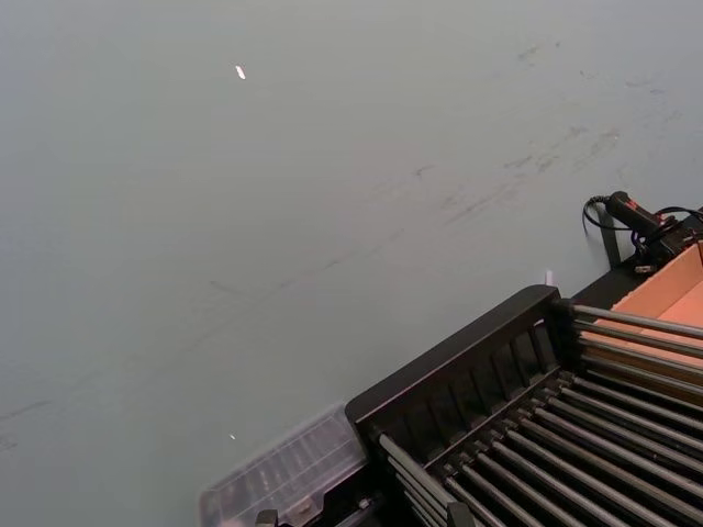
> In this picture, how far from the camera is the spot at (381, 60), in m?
Approximately 0.393 m
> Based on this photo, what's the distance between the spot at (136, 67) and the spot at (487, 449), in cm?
Approximately 42.7 cm
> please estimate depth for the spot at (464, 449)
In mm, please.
Approximately 392 mm
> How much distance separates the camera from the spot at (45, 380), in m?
Approximately 0.369 m
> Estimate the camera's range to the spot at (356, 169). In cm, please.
Approximately 41.7 cm
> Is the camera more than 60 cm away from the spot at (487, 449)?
Nope
